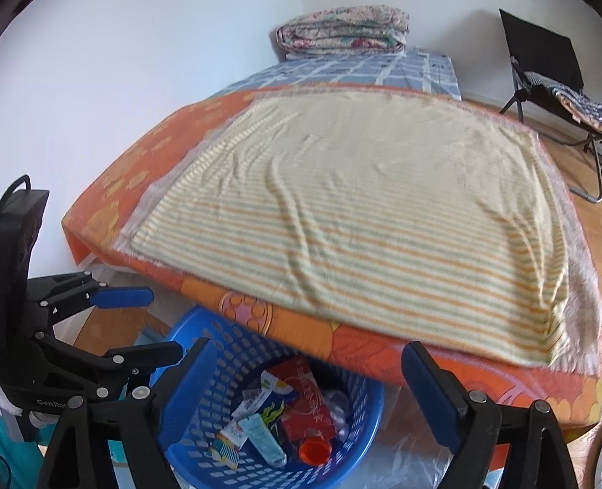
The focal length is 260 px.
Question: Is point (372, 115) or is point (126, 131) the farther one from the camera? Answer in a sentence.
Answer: Point (126, 131) is farther.

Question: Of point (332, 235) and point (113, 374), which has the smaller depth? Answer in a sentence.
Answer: That's point (113, 374).

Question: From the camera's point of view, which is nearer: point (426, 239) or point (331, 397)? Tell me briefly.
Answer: Point (426, 239), it seems.

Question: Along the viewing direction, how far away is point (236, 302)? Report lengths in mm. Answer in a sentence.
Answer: The depth is 217 mm.

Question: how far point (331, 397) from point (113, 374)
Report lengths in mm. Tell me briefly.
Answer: About 348 mm.

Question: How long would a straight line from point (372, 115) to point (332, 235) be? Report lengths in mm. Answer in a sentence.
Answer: I get 281 mm.

